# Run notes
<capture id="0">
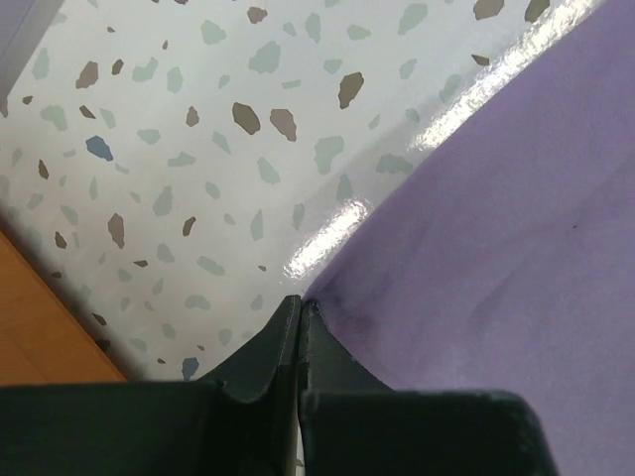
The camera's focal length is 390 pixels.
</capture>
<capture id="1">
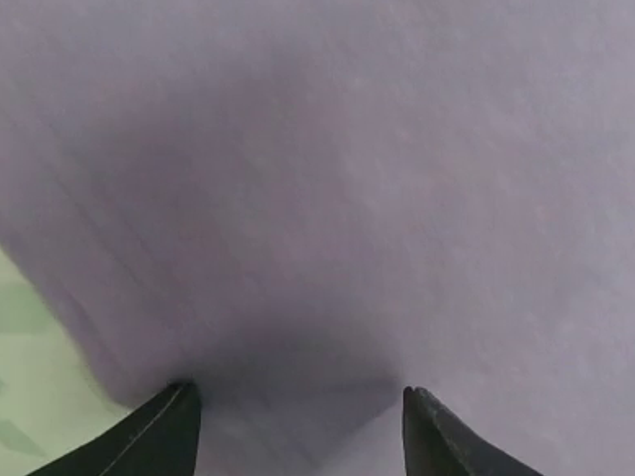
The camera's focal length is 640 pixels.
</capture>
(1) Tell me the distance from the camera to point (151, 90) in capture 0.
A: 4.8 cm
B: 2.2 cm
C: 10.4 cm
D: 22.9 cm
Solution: D
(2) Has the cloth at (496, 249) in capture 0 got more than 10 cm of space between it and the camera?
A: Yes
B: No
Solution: A
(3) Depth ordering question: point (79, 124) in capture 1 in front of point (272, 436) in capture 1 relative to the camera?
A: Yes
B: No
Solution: A
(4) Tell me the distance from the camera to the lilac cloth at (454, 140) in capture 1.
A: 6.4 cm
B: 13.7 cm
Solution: B
